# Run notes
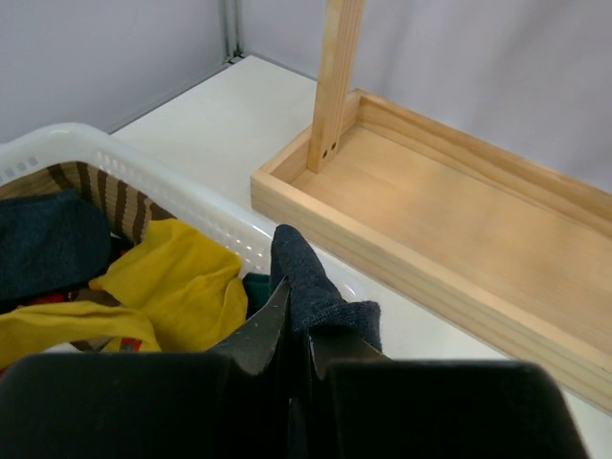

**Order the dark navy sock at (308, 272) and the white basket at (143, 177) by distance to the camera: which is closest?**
the dark navy sock

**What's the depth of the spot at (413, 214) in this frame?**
44.6 cm

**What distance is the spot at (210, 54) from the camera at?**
69.0 cm

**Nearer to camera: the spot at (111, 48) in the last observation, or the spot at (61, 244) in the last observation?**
the spot at (61, 244) in the last observation

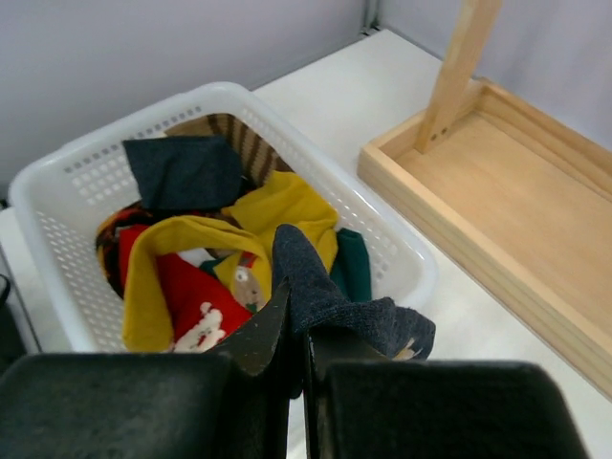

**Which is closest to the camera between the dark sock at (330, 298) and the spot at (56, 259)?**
the dark sock at (330, 298)

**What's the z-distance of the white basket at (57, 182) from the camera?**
37.8 cm

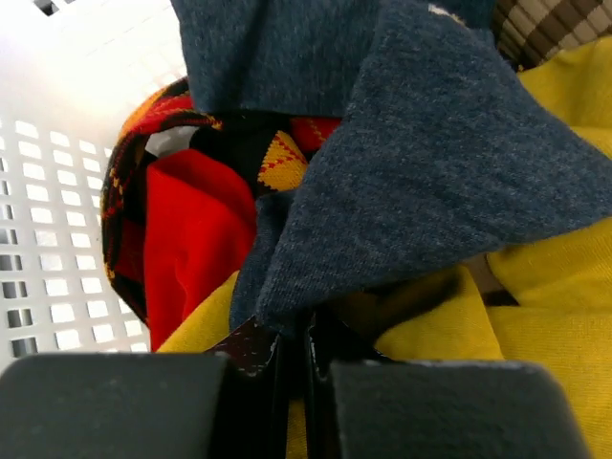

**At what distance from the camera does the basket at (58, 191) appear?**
16.0 cm

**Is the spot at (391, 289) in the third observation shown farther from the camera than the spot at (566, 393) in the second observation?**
nope

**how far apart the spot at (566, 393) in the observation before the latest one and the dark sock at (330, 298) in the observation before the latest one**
35.7 cm

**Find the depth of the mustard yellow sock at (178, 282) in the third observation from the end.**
29.1 cm

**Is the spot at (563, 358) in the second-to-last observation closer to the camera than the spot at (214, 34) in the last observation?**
nope

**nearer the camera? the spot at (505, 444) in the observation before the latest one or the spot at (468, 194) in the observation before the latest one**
the spot at (505, 444) in the observation before the latest one

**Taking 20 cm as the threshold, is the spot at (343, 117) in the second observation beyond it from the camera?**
yep

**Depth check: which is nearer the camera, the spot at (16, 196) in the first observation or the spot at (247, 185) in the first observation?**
the spot at (16, 196) in the first observation

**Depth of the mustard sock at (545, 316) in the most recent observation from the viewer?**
10.0 cm

